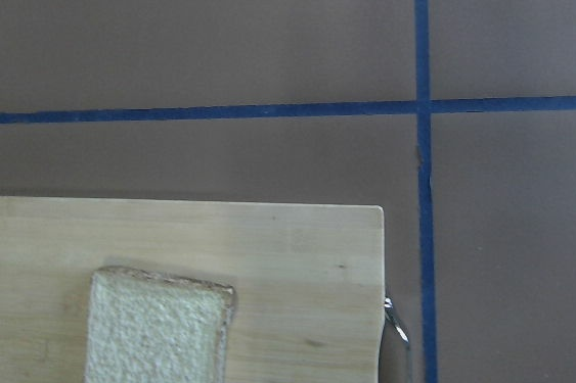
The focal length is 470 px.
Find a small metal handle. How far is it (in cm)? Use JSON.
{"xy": [392, 317], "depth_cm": 34.5}
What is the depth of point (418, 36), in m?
0.364
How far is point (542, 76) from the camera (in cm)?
34.8
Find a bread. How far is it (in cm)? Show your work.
Location: (158, 325)
Opposite edges: (88, 324), (227, 332)
Span in the image = sqrt((227 - 88)^2 + (332 - 324)^2) = 139 px
Actual span ≈ 11.0 cm
Distance from the camera = focal length * actual span / span in the image = 470 * 11.0 / 139 = 37.2 cm
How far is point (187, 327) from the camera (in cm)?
35.5
